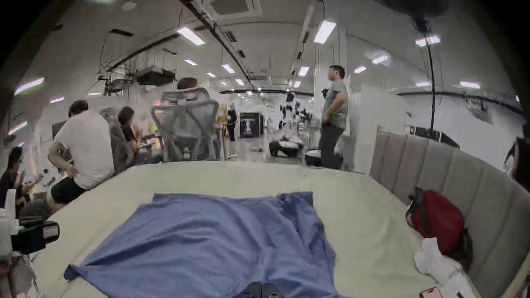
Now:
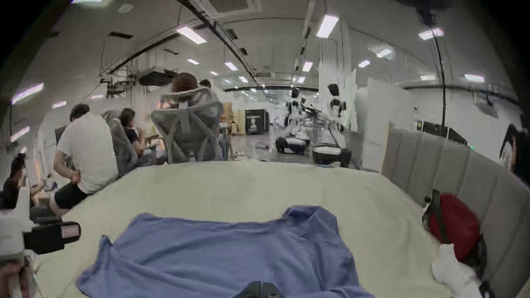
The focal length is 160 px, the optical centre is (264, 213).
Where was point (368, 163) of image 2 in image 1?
[359, 166]
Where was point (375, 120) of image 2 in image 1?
[368, 125]
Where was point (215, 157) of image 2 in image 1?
[210, 157]
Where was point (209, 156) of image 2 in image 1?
[204, 156]
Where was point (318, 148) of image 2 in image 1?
[310, 151]
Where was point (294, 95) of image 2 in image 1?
[289, 99]
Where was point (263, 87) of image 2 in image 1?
[259, 90]
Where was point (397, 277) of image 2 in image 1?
[378, 265]
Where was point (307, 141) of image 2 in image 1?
[300, 145]
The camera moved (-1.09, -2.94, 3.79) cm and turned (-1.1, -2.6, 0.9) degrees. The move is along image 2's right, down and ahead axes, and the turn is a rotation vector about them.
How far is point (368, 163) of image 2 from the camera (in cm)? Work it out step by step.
In image 1: (359, 166)
Lens distortion: too large to triangulate
Estimated depth ≈ 247.5 cm
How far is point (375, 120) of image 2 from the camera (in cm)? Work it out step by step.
In image 1: (368, 125)
Lens distortion: too large to triangulate
Estimated depth ≈ 203.4 cm
